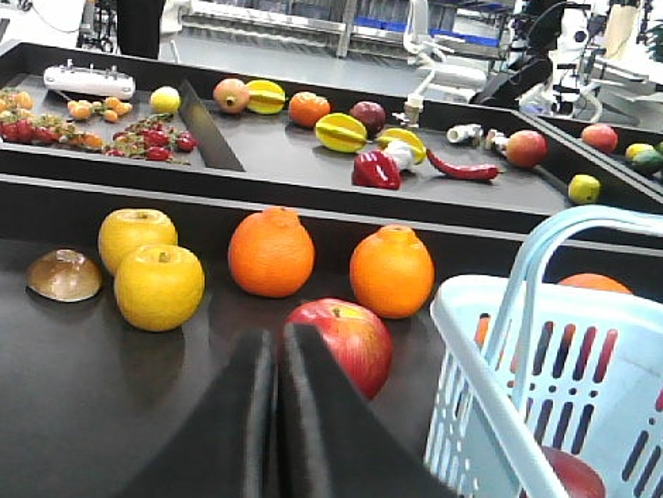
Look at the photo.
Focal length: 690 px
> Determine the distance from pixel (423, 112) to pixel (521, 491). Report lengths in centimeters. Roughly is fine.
131
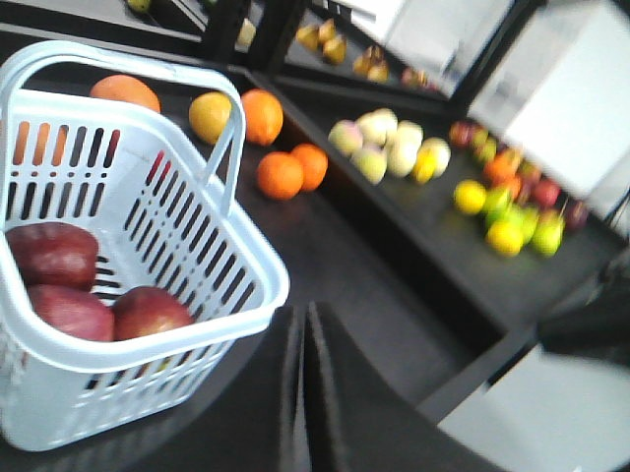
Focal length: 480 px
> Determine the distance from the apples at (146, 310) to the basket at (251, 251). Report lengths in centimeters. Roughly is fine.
10
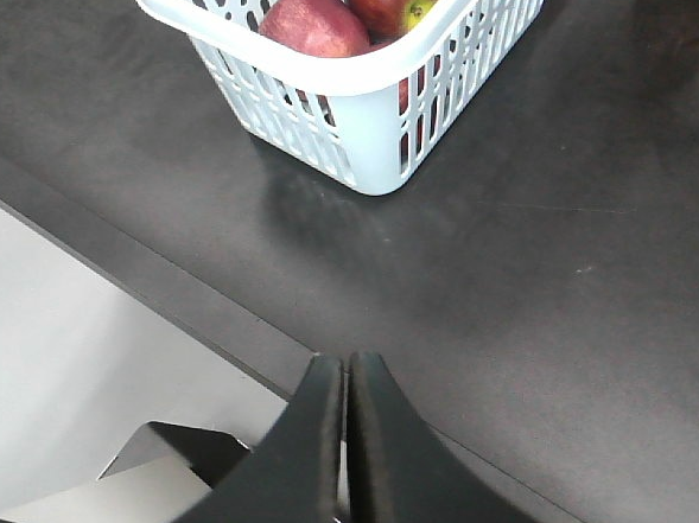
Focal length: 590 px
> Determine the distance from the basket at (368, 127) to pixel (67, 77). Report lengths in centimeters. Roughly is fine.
34
